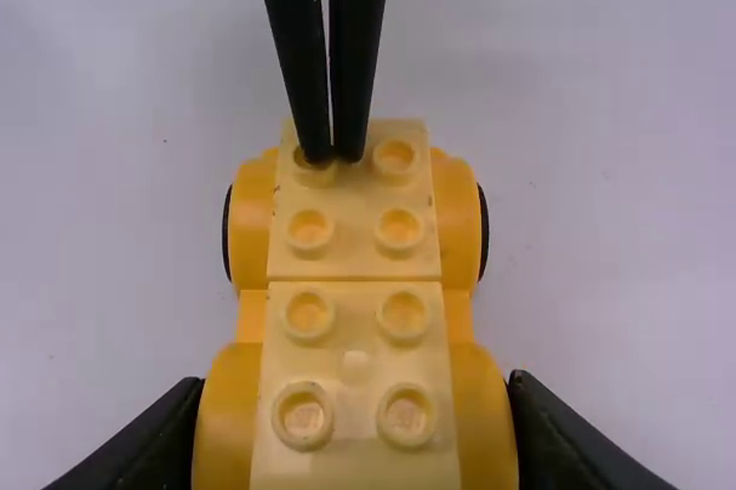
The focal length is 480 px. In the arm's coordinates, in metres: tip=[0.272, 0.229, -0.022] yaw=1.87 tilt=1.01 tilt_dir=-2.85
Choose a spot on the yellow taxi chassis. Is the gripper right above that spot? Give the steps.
Yellow taxi chassis: pixel (354, 325)
Where the gripper would land: (352, 403)
Error right in the image ≈ 0.000 m
Error up in the image ≈ 0.008 m
Image right, in the arm's axes = (cos(yaw), sin(yaw)) = (cos(1.87), sin(1.87)) = (-0.295, 0.956)
Image up, in the arm's axes = (-sin(yaw), cos(yaw)) = (-0.956, -0.295)
Move = error right × image right + error up × image up = 0.000 × (-0.295, 0.956) + 0.008 × (-0.956, -0.295) = (-0.008, -0.002) m
Goal = tip + move = (0.272, 0.229) + (-0.008, -0.002) = (0.264, 0.227) m
Distance to move = √((-0.008)² + (-0.002)²) = 0.008 m
Lined up (within 0.02 m)? 0.008 < 0.02, so yes
